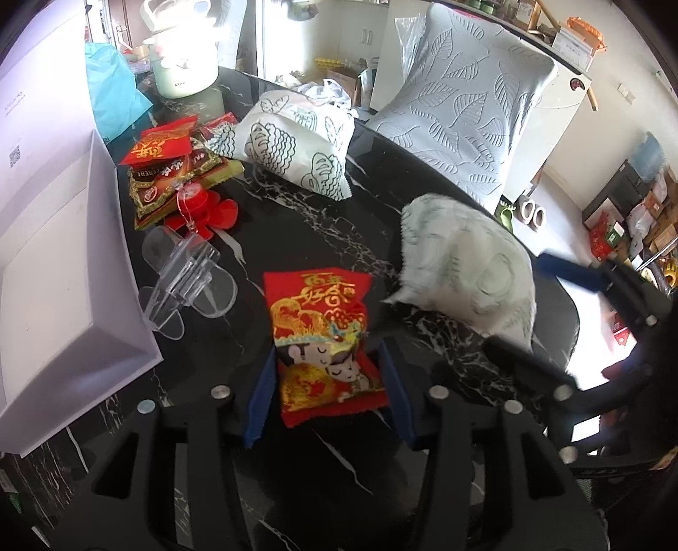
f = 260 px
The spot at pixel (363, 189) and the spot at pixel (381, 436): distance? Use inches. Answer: approx 6.5 in
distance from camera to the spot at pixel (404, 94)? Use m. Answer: About 0.675 m.
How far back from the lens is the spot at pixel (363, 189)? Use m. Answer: Roughly 0.189 m from the viewpoint.
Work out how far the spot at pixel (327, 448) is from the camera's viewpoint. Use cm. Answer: Around 10.6 cm.
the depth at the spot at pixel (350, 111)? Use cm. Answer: 153.5 cm.
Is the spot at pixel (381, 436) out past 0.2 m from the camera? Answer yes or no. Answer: no
